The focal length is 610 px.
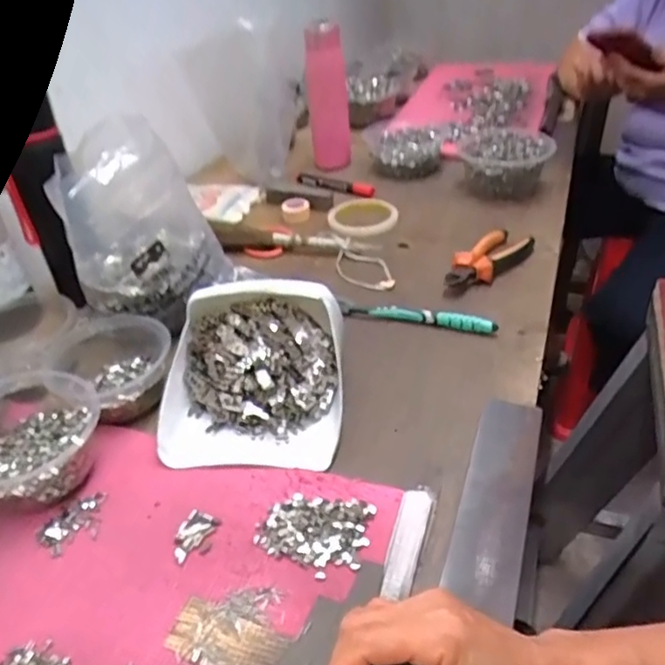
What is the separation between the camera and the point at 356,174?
104.2 cm

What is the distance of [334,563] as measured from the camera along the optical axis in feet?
1.359

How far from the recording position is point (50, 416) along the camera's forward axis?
0.519 metres

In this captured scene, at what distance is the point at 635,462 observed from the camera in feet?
2.933

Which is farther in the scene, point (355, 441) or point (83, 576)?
point (355, 441)

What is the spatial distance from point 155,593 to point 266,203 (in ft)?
2.112

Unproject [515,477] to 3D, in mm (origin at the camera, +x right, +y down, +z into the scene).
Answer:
(139, 111, 465)

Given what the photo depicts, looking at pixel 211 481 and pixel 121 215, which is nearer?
pixel 211 481

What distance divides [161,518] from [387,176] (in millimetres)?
704

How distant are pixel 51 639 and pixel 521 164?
81.3 cm

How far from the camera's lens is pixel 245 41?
0.905m

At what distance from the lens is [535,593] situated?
115.3 cm

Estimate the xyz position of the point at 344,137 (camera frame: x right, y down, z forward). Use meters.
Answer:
(0.019, -0.319, 0.998)

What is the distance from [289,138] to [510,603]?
0.810m

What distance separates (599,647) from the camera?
332 millimetres

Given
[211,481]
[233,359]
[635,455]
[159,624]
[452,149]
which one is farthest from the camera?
[452,149]

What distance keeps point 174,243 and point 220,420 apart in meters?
0.230

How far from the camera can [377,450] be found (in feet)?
1.685

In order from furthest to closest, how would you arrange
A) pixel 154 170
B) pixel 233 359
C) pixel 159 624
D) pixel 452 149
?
pixel 452 149
pixel 154 170
pixel 233 359
pixel 159 624

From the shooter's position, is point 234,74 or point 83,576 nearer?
point 83,576

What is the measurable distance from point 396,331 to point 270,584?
12.36 inches

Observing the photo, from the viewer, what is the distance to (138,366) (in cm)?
60.0

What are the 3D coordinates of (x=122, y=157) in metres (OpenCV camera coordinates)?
(-0.194, -0.162, 0.566)
